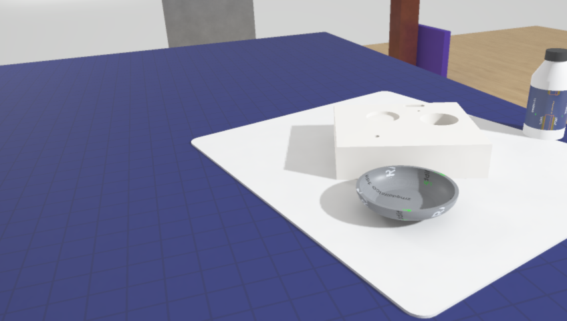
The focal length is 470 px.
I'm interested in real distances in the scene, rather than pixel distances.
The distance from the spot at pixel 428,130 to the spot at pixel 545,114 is 8in.
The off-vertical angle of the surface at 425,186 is 55°.
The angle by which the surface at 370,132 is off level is 0°.
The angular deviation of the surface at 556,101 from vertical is 0°.
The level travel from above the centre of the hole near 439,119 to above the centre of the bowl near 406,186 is 7in.
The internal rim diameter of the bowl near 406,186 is 4in.
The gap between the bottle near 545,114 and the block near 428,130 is 4in.
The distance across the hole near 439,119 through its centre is 2in.
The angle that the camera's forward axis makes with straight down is 66°.
